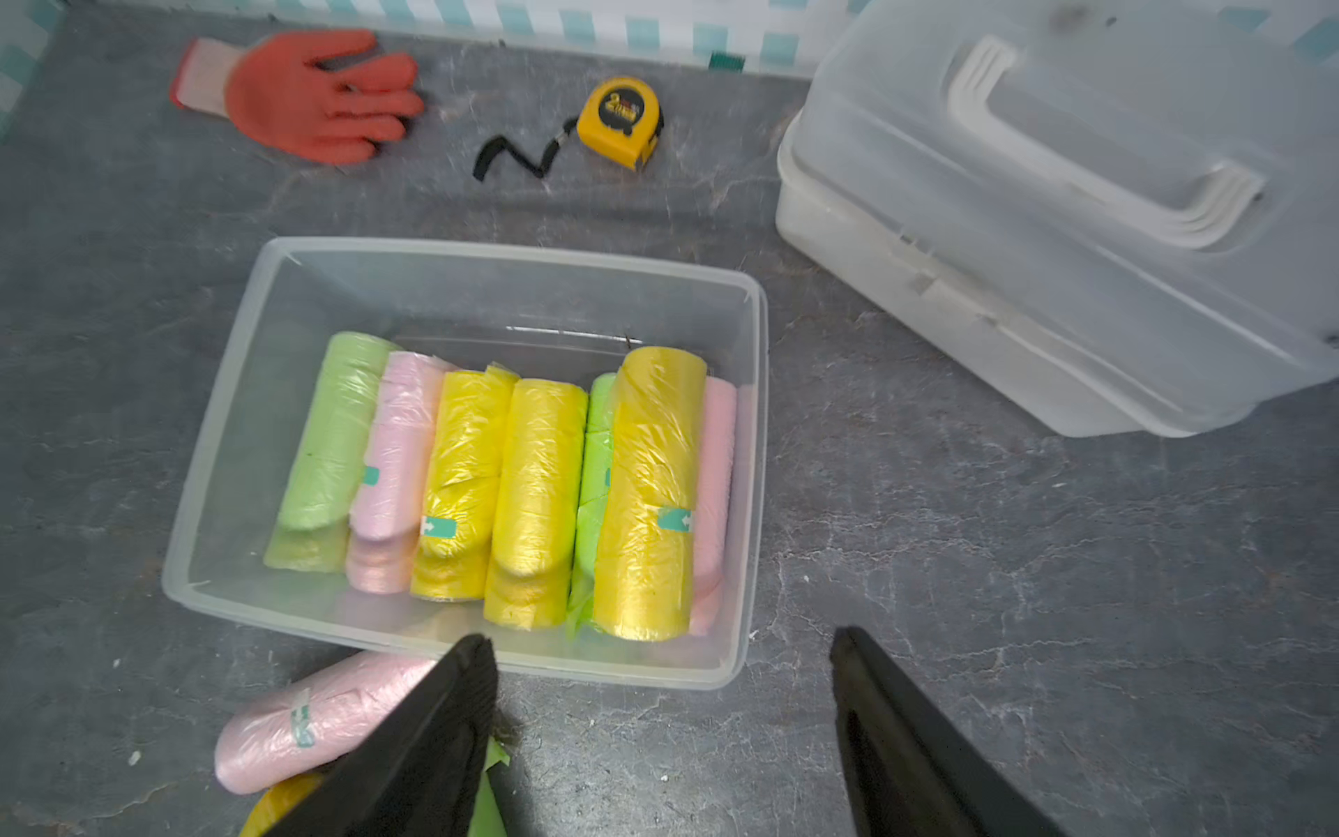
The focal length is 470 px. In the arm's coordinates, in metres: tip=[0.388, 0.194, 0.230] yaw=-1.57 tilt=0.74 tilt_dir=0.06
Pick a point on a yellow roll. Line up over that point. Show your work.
Yellow roll: pixel (644, 553)
Where the gripper would land: (676, 601)
Offset right in the image ≈ -0.015 m
Offset up in the image ≈ 0.021 m
Image right, in the arm's axes = (cos(yaw), sin(yaw)) = (cos(-1.57), sin(-1.57)) = (0.001, -1.000)
Image up, in the arm's axes = (-sin(yaw), cos(yaw)) = (1.000, 0.001)
Move = offset right * image right + offset up * image up = -0.015 * (0.001, -1.000) + 0.021 * (1.000, 0.001) = (0.021, 0.015) m
Target = tip + move = (0.388, 0.194) + (0.021, 0.015) = (0.409, 0.209) m
Distance to move = sqrt(0.021^2 + 0.015^2) = 0.026 m
Lined up before moving (within 0.02 m)? 0.026 >= 0.02, so no
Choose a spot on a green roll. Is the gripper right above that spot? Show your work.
Green roll: pixel (309, 542)
Where the gripper would land: (676, 601)
Offset right in the image ≈ -0.221 m
Offset up in the image ≈ 0.024 m
Image right, in the arm's axes = (cos(yaw), sin(yaw)) = (cos(-1.57), sin(-1.57)) = (0.001, -1.000)
Image up, in the arm's axes = (-sin(yaw), cos(yaw)) = (1.000, 0.001)
Move = offset right * image right + offset up * image up = -0.221 * (0.001, -1.000) + 0.024 * (1.000, 0.001) = (0.024, 0.221) m
Target = tip + move = (0.388, 0.194) + (0.024, 0.221) = (0.412, 0.415) m
Distance to move = sqrt(0.024^2 + 0.221^2) = 0.222 m
Lined up (within 0.02 m)? 0.222 >= 0.02, so no
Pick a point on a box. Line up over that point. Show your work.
Box: pixel (551, 312)
Where the gripper would land: (676, 601)
Offset right in the image ≈ -0.090 m
Offset up in the image ≈ 0.173 m
Image right, in the arm's axes = (cos(yaw), sin(yaw)) = (cos(-1.57), sin(-1.57)) = (0.001, -1.000)
Image up, in the arm's axes = (-sin(yaw), cos(yaw)) = (1.000, 0.001)
Move = offset right * image right + offset up * image up = -0.090 * (0.001, -1.000) + 0.173 * (1.000, 0.001) = (0.173, 0.090) m
Target = tip + move = (0.388, 0.194) + (0.173, 0.090) = (0.561, 0.284) m
Distance to move = sqrt(0.173^2 + 0.090^2) = 0.195 m
Lined up before moving (within 0.02 m)? 0.195 >= 0.02, so no
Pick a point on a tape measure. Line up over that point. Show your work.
Tape measure: pixel (621, 123)
Where the gripper would land: (676, 601)
Offset right in the image ≈ -0.044 m
Offset up in the image ≈ 0.316 m
Image right, in the arm's axes = (cos(yaw), sin(yaw)) = (cos(-1.57), sin(-1.57)) = (0.001, -1.000)
Image up, in the arm's axes = (-sin(yaw), cos(yaw)) = (1.000, 0.001)
Move = offset right * image right + offset up * image up = -0.044 * (0.001, -1.000) + 0.316 * (1.000, 0.001) = (0.316, 0.044) m
Target = tip + move = (0.388, 0.194) + (0.316, 0.044) = (0.704, 0.238) m
Distance to move = sqrt(0.316^2 + 0.044^2) = 0.319 m
Lined up before moving (within 0.02 m)? 0.319 >= 0.02, so no
